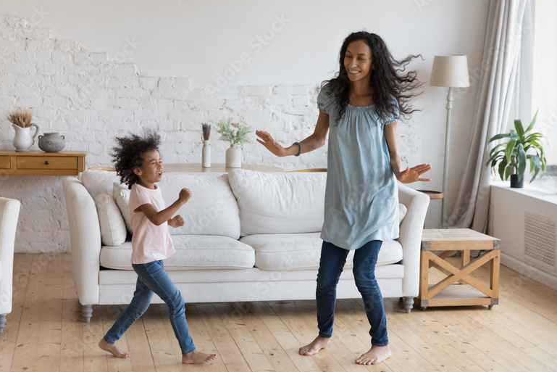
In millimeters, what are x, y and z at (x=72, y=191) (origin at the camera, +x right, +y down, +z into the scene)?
(-1083, 31, 3709)

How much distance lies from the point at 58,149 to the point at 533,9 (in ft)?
12.2

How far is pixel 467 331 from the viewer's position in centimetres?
364

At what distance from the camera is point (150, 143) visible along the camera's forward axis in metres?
2.94

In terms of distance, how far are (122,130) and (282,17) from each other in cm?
154

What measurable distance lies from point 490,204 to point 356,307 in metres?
1.94

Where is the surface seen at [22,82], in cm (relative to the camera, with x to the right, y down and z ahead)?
(-191, -77, 530)

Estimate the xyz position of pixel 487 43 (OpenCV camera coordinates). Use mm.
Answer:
(1693, -1148, 5687)

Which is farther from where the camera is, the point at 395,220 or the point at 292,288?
the point at 292,288

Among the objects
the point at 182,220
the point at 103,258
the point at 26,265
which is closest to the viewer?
the point at 182,220

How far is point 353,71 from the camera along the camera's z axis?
2.95m

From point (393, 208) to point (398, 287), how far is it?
994 mm

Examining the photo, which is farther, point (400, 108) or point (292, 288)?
point (292, 288)

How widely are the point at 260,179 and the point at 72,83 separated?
196 centimetres

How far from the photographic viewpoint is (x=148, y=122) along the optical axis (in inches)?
216

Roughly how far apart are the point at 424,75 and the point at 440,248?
2201mm

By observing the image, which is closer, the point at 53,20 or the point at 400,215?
the point at 400,215

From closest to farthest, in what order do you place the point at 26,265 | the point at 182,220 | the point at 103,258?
the point at 182,220 → the point at 103,258 → the point at 26,265

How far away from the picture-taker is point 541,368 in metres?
3.11

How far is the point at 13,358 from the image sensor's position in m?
3.15

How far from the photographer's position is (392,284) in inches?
154

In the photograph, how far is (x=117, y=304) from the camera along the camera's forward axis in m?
3.95

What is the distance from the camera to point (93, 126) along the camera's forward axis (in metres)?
5.43
